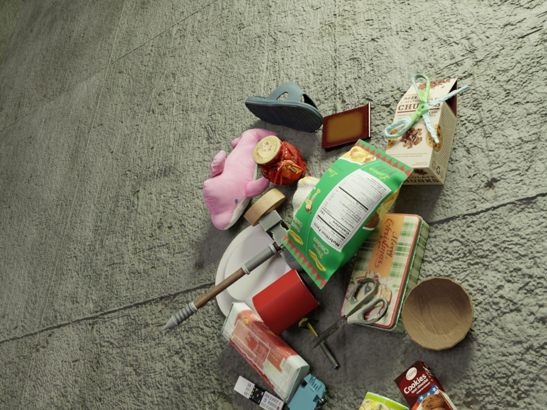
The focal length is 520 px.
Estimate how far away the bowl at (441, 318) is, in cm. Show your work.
Opposite edges: (437, 277), (437, 350)
Physical size ≈ 11.8 cm
Size in the image = 350 - 277 = 73 px
Distance = focal length * physical size / size in the image = 520 * 11.8 / 73 = 84.1 cm
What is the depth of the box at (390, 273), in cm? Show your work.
Opposite edges: (402, 213), (371, 326)
Physical size ≈ 20.6 cm
Size in the image = sqrt((402 - 371)^2 + (326 - 213)^2) = 117 px
Distance = focal length * physical size / size in the image = 520 * 20.6 / 117 = 91.6 cm
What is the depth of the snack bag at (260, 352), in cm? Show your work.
Opposite edges: (228, 314), (299, 385)
Physical size ≈ 19.0 cm
Size in the image = sqrt((299 - 228)^2 + (385 - 314)^2) = 100 px
Distance = focal length * physical size / size in the image = 520 * 19.0 / 100 = 98.8 cm
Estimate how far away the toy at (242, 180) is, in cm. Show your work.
Opposite edges: (276, 133), (207, 208)
Physical size ≈ 23.3 cm
Size in the image = sqrt((276 - 207)^2 + (208 - 133)^2) = 102 px
Distance = focal length * physical size / size in the image = 520 * 23.3 / 102 = 118.8 cm
